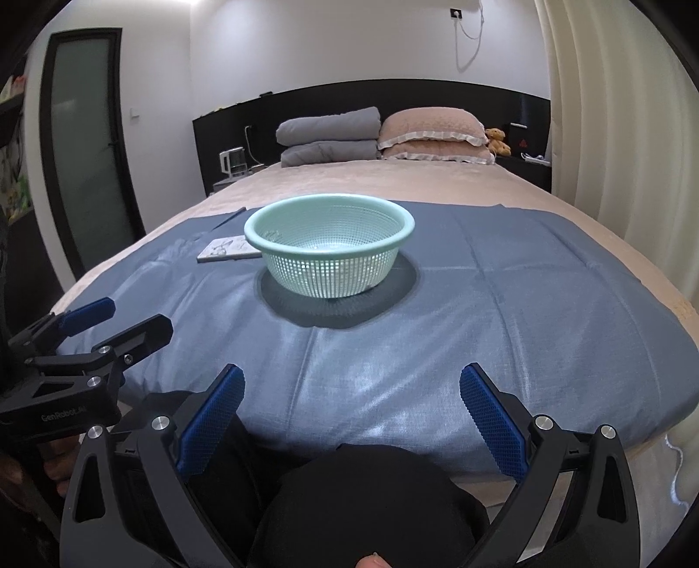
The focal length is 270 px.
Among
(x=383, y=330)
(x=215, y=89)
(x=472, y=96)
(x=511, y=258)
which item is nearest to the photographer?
(x=383, y=330)

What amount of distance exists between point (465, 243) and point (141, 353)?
0.431m

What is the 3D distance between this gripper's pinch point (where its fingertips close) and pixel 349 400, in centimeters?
8.4

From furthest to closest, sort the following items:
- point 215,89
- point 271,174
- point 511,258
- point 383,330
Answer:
point 215,89
point 271,174
point 511,258
point 383,330

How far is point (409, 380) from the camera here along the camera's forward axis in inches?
8.02

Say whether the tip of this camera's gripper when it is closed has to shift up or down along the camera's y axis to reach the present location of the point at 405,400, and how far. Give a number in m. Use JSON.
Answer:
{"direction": "down", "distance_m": 0.048}

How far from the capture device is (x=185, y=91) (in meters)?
1.558

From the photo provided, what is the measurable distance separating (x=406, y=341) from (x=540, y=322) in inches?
5.96

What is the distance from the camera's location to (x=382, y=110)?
5.134ft

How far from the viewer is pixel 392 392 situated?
0.197 metres

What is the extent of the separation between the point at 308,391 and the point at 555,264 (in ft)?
1.257

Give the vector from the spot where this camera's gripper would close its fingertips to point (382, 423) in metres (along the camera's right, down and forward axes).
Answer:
(0.023, 0.061, 0.049)

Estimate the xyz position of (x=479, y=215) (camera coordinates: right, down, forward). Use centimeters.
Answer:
(27.2, -15.7, 50.1)

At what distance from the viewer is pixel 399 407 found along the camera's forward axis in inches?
7.34

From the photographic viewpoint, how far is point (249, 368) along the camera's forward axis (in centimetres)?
22.9

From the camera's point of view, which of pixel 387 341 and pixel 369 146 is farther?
pixel 369 146

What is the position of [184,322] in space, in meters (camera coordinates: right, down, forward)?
(-0.206, 0.040, 0.287)

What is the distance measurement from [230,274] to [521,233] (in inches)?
19.86

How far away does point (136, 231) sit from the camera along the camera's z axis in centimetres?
145.5

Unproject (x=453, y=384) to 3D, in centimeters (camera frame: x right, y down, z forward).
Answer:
(8.3, 7.5, 19.4)

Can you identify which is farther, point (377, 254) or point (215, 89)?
point (215, 89)

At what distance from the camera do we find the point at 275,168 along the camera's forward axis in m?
1.447

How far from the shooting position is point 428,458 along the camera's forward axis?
15.7cm

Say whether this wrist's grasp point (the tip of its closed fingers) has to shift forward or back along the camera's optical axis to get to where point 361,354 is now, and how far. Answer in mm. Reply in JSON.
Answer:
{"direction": "forward", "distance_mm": 103}

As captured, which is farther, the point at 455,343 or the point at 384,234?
the point at 384,234

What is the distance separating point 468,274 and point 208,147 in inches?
97.86

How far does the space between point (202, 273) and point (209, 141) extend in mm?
2233
